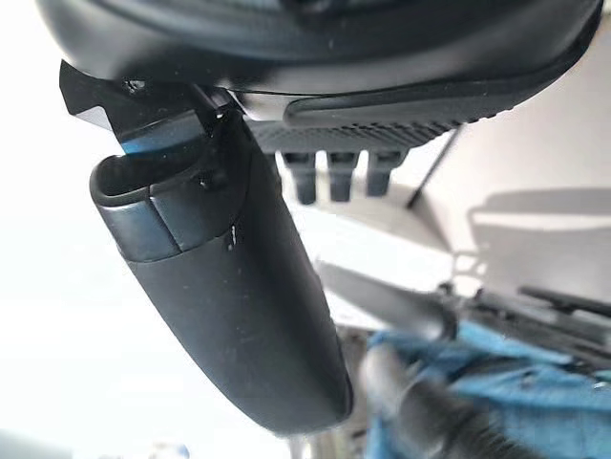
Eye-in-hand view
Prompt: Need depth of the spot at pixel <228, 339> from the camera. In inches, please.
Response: 3.0

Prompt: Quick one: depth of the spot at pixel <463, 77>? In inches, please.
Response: 2.4

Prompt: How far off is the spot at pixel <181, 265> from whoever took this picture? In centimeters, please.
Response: 6.4

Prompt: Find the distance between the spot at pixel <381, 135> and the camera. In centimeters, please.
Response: 8.9

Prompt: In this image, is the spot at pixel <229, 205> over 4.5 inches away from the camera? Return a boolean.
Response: false

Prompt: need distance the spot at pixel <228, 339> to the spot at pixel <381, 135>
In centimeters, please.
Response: 7.5

